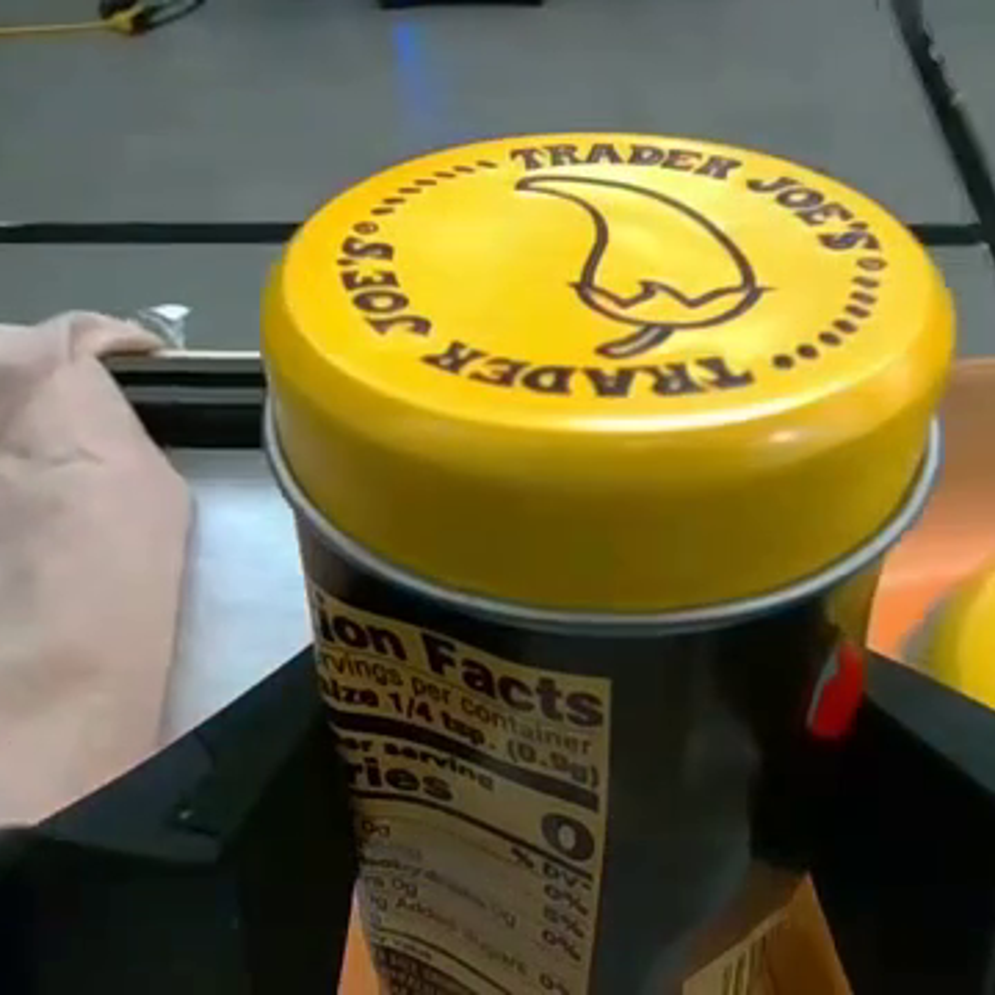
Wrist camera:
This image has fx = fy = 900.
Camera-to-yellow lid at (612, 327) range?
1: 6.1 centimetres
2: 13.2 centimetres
1
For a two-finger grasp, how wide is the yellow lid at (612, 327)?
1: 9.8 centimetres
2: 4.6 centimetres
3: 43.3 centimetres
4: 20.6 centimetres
2
